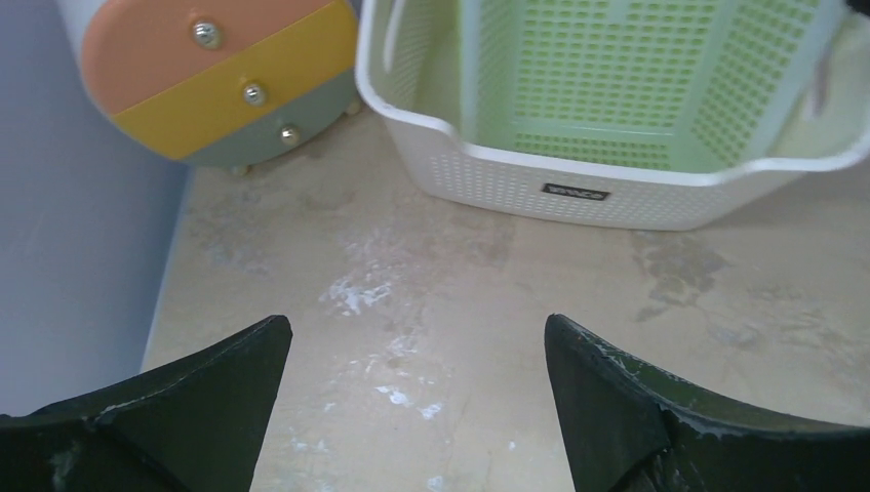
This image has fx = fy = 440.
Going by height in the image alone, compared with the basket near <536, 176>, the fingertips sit lower.
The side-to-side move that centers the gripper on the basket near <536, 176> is 8.8 cm to the right.
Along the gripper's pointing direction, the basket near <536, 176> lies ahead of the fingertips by 21.5 cm.
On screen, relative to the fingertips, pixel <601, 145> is higher.
